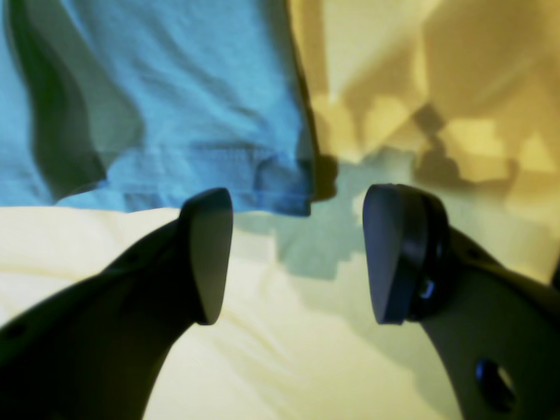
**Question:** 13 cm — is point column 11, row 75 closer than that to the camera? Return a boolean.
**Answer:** False

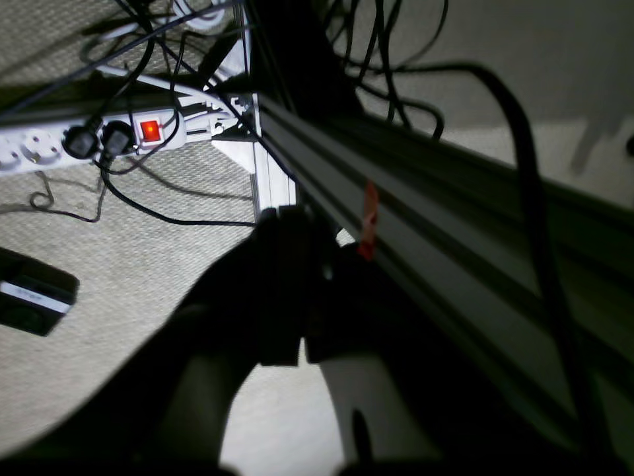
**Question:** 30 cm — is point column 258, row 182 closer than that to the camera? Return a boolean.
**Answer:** False

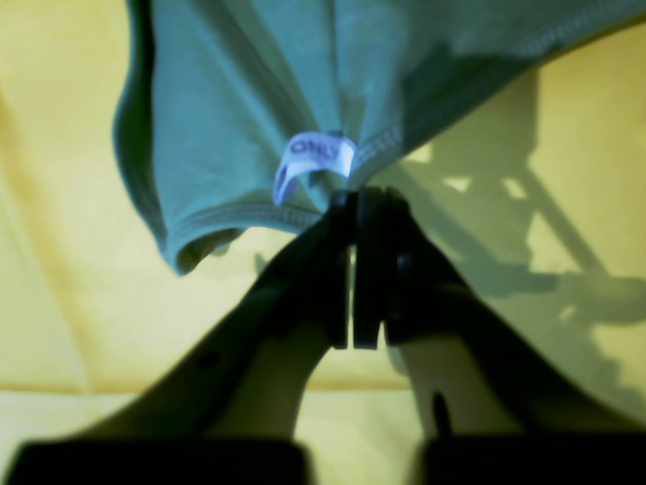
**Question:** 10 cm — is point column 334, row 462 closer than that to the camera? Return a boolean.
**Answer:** False

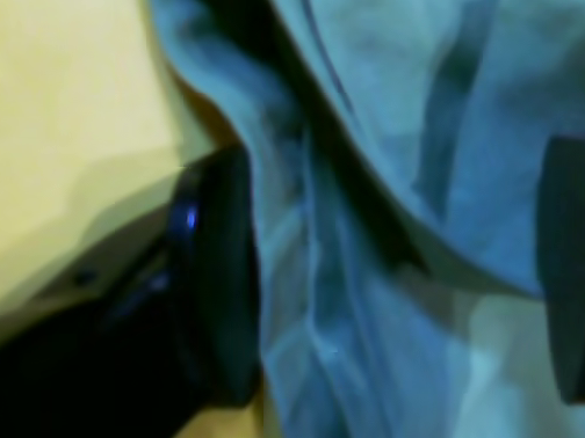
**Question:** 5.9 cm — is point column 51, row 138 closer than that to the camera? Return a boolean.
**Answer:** False

